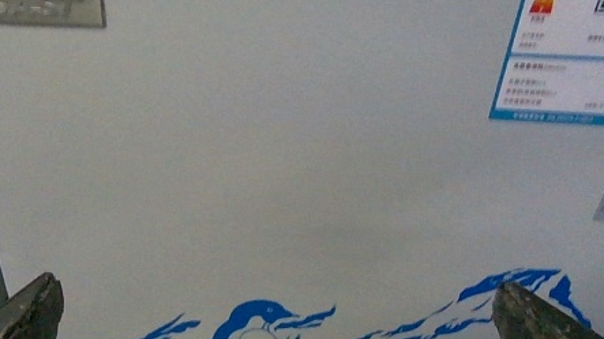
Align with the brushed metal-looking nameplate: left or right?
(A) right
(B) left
(B) left
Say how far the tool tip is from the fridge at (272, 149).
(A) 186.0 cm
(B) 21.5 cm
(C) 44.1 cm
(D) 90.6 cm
(B) 21.5 cm
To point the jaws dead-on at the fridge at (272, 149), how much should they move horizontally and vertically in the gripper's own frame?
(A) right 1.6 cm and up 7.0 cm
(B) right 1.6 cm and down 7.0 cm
(B) right 1.6 cm and down 7.0 cm
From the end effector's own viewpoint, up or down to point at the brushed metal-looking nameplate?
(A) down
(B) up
(B) up
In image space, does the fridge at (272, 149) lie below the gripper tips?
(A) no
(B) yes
(A) no
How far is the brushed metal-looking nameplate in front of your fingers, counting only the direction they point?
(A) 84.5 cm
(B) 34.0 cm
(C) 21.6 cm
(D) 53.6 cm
(C) 21.6 cm
